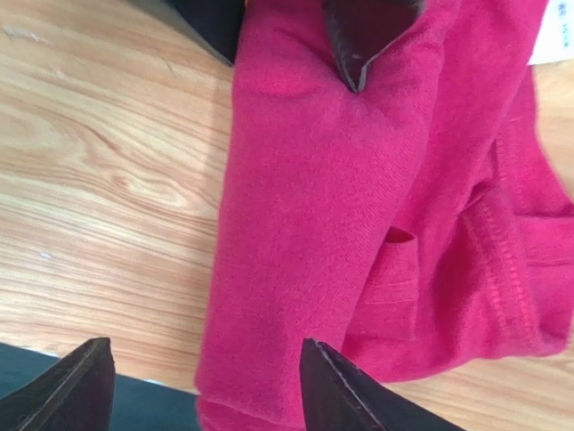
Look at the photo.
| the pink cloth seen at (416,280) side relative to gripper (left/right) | Right |
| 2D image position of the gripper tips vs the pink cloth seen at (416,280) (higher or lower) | Lower |
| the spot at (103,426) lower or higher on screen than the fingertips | Lower |
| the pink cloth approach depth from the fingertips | 0.066 meters |
